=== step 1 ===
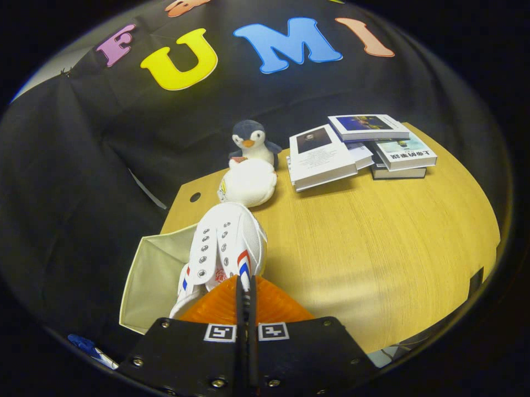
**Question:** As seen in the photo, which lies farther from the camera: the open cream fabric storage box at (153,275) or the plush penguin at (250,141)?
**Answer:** plush penguin

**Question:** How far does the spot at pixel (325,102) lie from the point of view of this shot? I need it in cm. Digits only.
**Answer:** 63

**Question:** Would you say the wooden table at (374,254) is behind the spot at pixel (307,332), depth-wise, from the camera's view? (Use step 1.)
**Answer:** Yes

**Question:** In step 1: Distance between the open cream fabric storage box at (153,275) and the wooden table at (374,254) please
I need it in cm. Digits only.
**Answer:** 49

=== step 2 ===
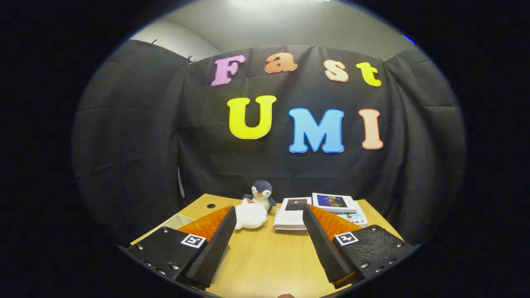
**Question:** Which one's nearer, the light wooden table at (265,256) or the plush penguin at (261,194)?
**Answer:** light wooden table

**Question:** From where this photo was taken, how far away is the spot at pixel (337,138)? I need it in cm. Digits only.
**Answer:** 78

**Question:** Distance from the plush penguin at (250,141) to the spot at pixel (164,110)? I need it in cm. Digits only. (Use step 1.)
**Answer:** 48

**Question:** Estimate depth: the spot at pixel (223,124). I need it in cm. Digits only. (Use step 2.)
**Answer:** 88

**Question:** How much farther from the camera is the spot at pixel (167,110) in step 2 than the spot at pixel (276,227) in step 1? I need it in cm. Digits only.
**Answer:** 31

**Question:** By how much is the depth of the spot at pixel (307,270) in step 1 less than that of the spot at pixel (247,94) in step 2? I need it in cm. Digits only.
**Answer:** 50

